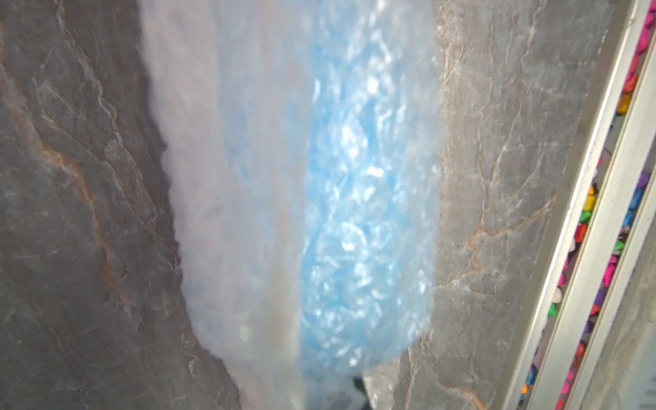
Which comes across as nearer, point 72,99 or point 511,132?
point 72,99

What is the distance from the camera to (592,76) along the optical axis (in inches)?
5.46

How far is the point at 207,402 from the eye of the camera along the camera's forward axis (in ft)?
0.538

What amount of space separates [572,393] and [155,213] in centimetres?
29.7

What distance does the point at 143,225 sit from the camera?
136mm

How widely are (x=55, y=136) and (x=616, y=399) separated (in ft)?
1.259

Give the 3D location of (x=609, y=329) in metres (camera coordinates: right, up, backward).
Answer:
(0.190, -0.079, -0.181)

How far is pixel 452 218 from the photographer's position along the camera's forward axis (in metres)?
0.150

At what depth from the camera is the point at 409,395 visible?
6.94 inches

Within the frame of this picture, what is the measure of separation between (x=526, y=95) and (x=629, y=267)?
0.434ft

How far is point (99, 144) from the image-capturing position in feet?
0.410

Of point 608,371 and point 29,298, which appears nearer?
point 29,298

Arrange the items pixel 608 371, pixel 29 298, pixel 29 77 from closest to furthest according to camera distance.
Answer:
pixel 29 77 → pixel 29 298 → pixel 608 371

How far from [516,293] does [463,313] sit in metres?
0.035

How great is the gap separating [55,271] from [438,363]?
0.230 m

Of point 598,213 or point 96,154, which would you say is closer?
point 96,154

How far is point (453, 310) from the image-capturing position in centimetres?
16.4

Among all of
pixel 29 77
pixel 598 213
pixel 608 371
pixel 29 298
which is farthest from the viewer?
pixel 608 371

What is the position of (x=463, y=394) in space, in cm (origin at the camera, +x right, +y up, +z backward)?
(9.1, -12.0, -18.0)

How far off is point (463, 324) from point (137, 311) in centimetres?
19.5

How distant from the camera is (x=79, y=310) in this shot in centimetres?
14.3

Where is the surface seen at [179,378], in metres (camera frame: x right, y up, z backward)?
(-0.091, -0.099, -0.159)

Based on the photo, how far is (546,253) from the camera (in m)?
0.166
